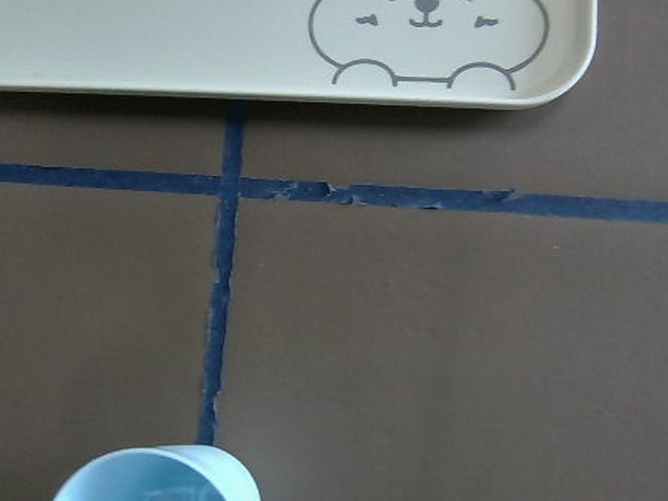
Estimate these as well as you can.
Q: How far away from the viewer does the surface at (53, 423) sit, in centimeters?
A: 32.9cm.
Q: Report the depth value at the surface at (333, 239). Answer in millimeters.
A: 331mm.
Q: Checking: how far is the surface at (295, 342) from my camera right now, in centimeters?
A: 32.6cm.
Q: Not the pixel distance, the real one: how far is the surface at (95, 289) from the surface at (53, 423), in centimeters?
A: 6.8cm.
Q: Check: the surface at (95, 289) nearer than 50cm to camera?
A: Yes.
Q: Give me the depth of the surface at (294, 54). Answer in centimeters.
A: 34.3cm.
